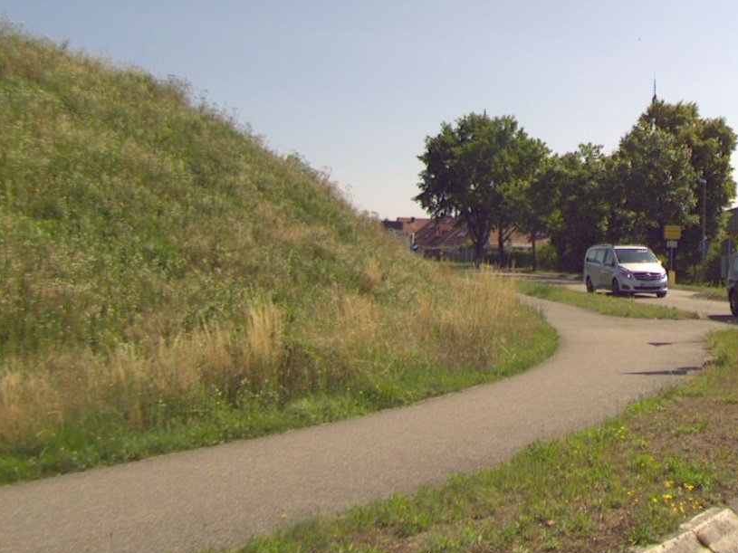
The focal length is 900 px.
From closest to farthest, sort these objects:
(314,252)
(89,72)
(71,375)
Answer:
(71,375)
(314,252)
(89,72)

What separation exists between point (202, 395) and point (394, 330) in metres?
4.19

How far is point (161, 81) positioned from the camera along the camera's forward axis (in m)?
17.4

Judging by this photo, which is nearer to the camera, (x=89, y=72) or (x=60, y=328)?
(x=60, y=328)

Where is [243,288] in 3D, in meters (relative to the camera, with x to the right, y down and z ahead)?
(-1.44, 0.13, 10.94)

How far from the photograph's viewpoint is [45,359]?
8735 mm

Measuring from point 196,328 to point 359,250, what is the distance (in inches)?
254

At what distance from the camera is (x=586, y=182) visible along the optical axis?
58.6m

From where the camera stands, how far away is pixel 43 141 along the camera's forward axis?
40.9ft

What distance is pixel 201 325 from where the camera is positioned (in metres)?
10.1

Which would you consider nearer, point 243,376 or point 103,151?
point 243,376

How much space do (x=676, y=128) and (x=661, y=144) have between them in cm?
911

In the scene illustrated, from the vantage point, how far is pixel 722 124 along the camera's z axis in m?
54.9

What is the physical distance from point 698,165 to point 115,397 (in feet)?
170

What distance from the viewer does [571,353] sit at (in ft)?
43.7

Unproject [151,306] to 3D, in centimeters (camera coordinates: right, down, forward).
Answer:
(-226, 29, 1007)

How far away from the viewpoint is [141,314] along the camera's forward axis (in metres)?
9.76

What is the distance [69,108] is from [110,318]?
5528 mm

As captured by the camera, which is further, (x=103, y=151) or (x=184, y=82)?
(x=184, y=82)

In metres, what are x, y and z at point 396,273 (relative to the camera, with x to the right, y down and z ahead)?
(0.48, -0.04, 14.78)

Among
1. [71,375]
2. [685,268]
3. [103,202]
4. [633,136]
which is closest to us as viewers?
[71,375]

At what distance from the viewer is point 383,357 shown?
33.7 ft

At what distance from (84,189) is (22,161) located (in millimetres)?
747
